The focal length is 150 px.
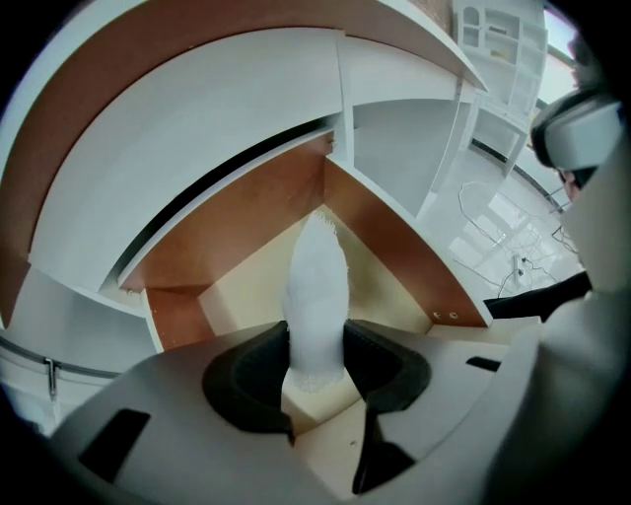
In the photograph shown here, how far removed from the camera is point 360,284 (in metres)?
0.211

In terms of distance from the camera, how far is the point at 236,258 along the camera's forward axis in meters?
0.209

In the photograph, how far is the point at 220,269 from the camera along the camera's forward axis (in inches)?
7.85

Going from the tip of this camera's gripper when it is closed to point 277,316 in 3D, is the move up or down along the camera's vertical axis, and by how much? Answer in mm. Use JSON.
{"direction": "down", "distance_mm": 40}

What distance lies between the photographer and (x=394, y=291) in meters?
0.206

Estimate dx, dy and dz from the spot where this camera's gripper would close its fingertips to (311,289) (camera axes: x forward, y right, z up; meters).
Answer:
(-0.017, -0.010, 0.028)

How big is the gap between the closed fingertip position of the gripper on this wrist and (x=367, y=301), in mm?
117

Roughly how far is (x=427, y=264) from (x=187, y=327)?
296 millimetres

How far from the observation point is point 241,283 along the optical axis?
0.213 metres

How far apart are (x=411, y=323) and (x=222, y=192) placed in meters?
0.289

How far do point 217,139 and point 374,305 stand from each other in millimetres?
249

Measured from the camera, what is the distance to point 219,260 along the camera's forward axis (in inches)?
7.25

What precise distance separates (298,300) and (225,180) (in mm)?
118

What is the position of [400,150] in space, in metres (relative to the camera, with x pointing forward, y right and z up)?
(0.459, 0.326, 0.378)

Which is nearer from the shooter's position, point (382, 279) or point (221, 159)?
point (221, 159)

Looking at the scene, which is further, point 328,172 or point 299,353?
point 328,172

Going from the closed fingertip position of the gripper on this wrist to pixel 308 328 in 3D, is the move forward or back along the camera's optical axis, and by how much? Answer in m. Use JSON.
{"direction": "back", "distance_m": 0.028}

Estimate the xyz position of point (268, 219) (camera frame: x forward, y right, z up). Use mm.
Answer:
(194, -62, 41)

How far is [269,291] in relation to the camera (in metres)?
0.209

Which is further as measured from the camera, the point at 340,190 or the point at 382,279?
the point at 382,279

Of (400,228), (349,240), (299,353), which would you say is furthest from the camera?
(349,240)

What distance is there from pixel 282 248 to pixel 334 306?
15.9 centimetres

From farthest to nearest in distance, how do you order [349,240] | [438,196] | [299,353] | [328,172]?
[438,196] → [349,240] → [328,172] → [299,353]

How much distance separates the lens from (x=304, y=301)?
3.55 inches

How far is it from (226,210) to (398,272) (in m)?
0.231

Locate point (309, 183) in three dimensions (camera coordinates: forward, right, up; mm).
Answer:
(191, -8, 89)

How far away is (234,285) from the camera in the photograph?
0.696 ft
